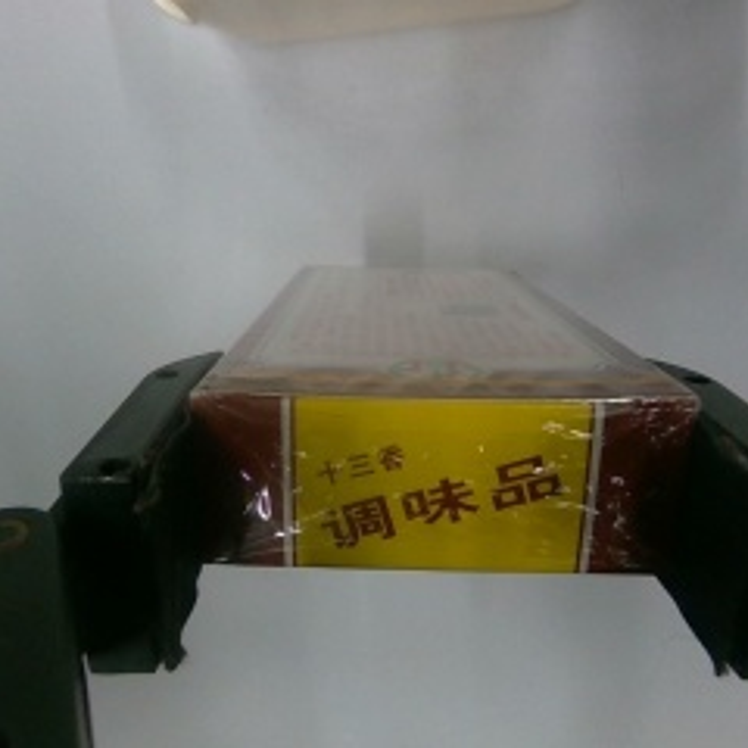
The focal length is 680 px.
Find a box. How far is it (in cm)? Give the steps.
Position in the image: (441, 428)
Opposite edges: (194, 413), (689, 424)
Size in the image = sqrt((689 - 194)^2 + (424 - 413)^2) = 495 px
True size: about 5.8 cm
Distance from the camera = focal length * true size / size in the image = 680 * 5.8 / 495 = 8.0 cm
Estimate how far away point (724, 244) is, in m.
0.23
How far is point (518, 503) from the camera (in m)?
0.08
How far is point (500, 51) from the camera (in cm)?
22.1
